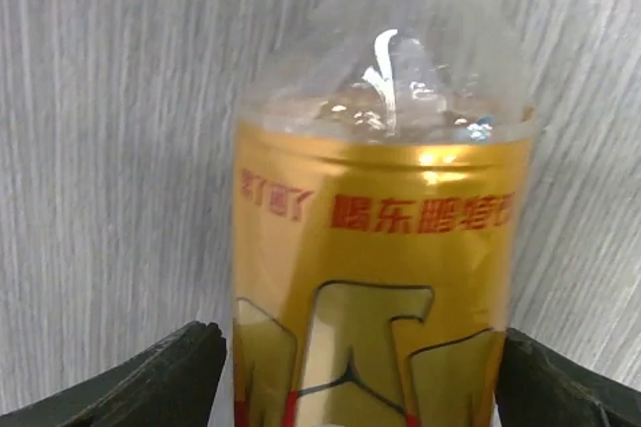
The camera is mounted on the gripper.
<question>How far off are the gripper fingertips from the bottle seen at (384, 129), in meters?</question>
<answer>About 0.074 meters.</answer>
